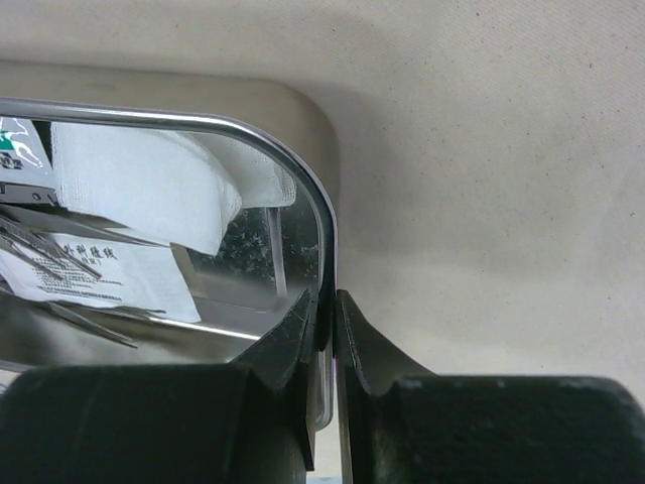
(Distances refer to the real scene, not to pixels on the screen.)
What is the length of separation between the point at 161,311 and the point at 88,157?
0.340 ft

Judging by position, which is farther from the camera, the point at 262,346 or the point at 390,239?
the point at 390,239

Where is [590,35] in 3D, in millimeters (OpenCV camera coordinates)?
(68, -56, 103)

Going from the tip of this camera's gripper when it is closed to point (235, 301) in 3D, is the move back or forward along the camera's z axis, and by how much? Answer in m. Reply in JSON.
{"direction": "forward", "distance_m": 0.048}

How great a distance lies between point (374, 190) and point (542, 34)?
0.226 ft

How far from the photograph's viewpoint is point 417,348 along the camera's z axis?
20.6 cm

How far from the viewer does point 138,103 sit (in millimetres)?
116

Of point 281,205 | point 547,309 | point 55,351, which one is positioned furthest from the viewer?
point 55,351

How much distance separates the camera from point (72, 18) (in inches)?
4.88

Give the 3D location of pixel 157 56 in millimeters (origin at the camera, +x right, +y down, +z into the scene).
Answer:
(-56, -62, 127)

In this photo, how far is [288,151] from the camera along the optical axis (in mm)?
113

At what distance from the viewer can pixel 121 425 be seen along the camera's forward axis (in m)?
0.031

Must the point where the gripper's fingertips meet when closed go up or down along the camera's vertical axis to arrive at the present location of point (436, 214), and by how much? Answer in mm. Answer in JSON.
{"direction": "up", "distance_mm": 31}

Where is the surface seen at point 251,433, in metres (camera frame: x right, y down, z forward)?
(-0.008, 0.018, 0.038)

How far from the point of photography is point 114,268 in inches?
7.77

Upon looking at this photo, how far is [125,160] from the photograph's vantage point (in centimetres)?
13.3

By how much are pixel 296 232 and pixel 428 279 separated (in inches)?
2.43

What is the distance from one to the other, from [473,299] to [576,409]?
15.1 centimetres

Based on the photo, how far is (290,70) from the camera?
12.1 cm

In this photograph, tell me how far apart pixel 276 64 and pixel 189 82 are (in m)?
0.030

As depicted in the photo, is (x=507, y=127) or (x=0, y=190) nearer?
(x=507, y=127)

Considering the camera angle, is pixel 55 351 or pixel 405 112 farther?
pixel 55 351

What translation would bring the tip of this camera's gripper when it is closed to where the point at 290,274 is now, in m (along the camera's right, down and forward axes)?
(-0.016, -0.006, 0.025)

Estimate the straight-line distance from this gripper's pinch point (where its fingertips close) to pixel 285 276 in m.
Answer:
0.033

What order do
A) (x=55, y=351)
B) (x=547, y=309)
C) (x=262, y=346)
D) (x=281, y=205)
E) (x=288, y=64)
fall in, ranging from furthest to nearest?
(x=55, y=351) > (x=547, y=309) > (x=281, y=205) > (x=288, y=64) > (x=262, y=346)

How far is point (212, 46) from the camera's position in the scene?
0.121 meters

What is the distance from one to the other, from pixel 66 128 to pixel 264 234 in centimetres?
7.6
